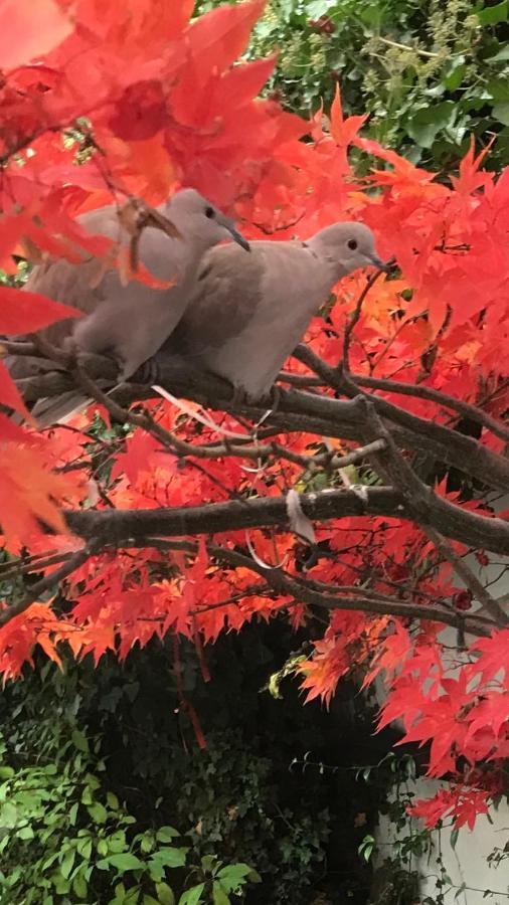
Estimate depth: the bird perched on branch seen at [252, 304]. I'd estimate 75 centimetres.
